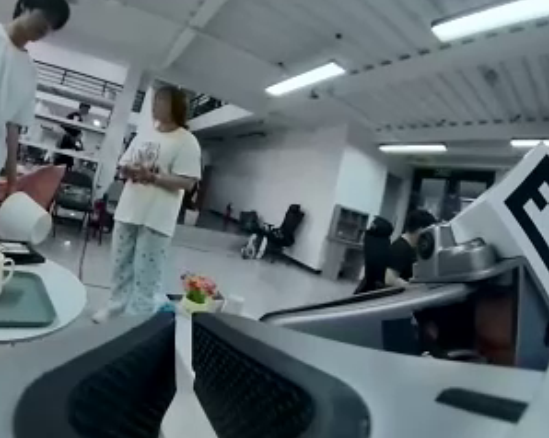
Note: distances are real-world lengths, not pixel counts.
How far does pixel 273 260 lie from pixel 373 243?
8.821 ft

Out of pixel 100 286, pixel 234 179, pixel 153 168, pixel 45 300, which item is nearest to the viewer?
pixel 45 300

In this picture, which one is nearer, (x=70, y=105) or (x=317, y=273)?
(x=70, y=105)

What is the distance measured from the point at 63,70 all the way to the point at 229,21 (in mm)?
2946

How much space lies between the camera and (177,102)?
1.464 m

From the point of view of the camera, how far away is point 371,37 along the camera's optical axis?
2.564 metres

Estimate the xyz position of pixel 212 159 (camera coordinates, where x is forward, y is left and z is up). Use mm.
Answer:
(5940, 1322, 1317)

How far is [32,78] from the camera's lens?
0.791m

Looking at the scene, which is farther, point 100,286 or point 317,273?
point 317,273

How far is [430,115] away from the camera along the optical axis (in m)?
4.128

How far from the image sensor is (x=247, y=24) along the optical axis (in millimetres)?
2630

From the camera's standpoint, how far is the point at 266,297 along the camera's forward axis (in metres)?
3.159

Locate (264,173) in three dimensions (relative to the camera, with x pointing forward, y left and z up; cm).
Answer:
(590.5, 19.3, 94.7)

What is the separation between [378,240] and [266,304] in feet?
4.131

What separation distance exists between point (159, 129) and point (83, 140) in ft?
8.804

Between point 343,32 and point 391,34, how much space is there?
476mm

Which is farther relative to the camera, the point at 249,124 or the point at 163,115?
the point at 249,124

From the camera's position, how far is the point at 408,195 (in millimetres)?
6209

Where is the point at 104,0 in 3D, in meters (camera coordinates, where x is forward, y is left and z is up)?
(1.965, 1.625, 2.277)

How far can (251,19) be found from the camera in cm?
251.1

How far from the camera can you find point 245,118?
5.157 meters

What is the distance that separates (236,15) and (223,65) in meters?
1.241

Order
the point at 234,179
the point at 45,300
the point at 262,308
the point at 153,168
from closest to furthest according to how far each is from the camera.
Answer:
the point at 45,300, the point at 153,168, the point at 262,308, the point at 234,179
